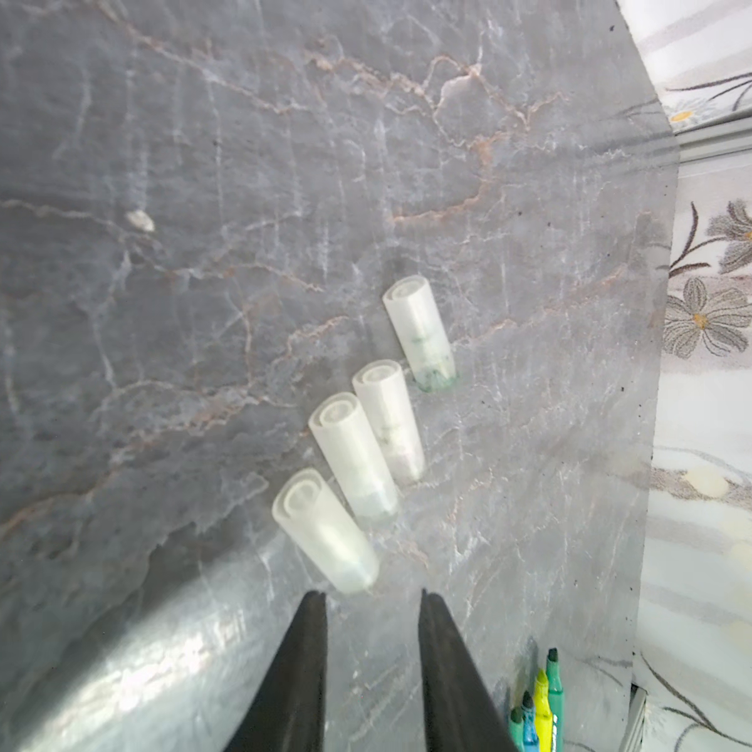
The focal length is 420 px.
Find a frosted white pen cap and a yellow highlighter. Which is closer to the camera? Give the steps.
Frosted white pen cap: at (310, 512), depth ≈ 10.7 cm
Yellow highlighter: at (544, 719), depth ≈ 25.9 cm
Depths: 10.7 < 25.9
Answer: frosted white pen cap
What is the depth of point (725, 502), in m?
0.555
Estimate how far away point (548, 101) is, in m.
0.217
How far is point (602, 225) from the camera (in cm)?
30.2
